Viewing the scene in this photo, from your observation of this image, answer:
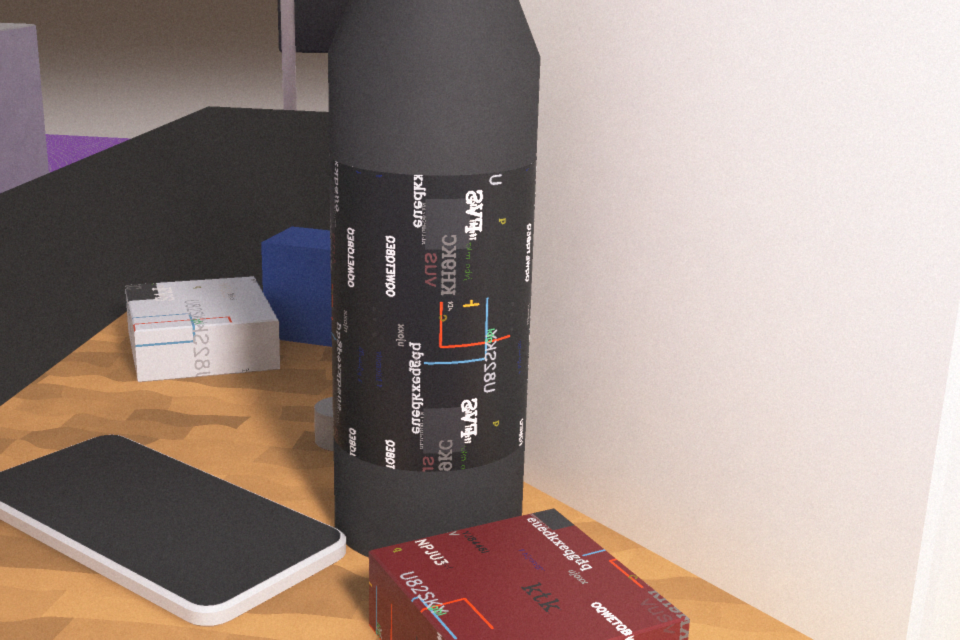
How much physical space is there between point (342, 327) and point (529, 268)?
7.2cm

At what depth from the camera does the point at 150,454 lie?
52.5cm

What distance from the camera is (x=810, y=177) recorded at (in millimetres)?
383

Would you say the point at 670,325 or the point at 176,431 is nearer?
the point at 670,325

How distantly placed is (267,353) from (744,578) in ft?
0.993

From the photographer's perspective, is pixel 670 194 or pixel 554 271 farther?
pixel 554 271

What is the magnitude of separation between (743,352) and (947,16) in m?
0.131

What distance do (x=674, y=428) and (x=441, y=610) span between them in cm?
12.5

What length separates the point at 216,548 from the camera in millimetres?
449

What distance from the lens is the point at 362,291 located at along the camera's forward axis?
43.0 cm

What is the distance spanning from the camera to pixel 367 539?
46.0 cm

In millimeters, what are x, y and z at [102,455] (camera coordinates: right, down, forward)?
(-163, 59, 523)

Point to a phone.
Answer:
(166,528)

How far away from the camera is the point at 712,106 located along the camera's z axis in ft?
1.341

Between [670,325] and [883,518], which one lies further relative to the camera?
[670,325]

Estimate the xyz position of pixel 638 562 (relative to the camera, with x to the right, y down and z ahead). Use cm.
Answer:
(6.1, 9.3, 46.4)

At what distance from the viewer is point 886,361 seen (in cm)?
37.4

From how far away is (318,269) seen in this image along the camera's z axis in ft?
2.206
